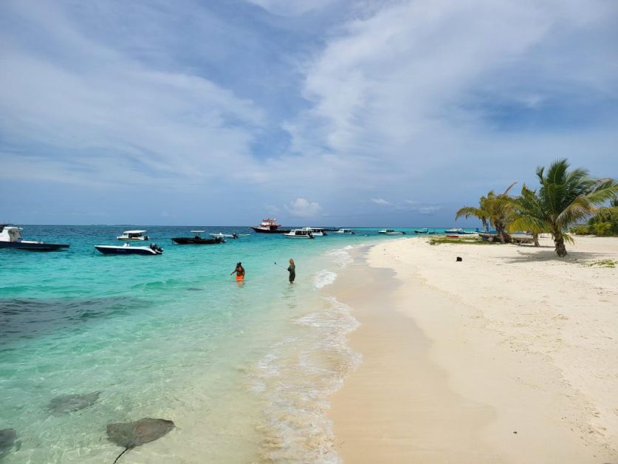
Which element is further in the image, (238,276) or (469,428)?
(238,276)

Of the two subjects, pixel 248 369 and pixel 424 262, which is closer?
pixel 248 369

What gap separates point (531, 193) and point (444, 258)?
8098mm

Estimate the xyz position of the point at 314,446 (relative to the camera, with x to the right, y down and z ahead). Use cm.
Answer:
(8, 302, 468)

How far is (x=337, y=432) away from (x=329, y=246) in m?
55.2

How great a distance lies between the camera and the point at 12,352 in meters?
9.01

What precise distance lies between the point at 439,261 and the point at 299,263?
1286 cm

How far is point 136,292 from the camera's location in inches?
699

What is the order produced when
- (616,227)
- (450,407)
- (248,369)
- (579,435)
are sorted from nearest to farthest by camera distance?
(579,435) → (450,407) → (248,369) → (616,227)

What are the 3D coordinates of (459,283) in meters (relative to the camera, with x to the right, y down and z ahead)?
(7.27, 2.48, 16.05)

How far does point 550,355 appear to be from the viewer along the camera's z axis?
6.95 metres

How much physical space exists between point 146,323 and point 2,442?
273 inches

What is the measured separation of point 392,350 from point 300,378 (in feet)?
8.45

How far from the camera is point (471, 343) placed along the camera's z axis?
26.8 ft

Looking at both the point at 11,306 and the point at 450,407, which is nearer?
the point at 450,407

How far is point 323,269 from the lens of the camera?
88.8 feet

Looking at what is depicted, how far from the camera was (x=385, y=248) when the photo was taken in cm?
4850

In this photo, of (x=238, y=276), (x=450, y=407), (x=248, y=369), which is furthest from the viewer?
(x=238, y=276)

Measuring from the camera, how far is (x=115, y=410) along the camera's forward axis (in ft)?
19.6

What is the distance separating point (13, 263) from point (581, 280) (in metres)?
42.5

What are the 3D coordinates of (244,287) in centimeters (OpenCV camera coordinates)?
(-366, 317, 1894)

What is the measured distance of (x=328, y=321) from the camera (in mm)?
11484

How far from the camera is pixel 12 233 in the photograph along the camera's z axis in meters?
39.7
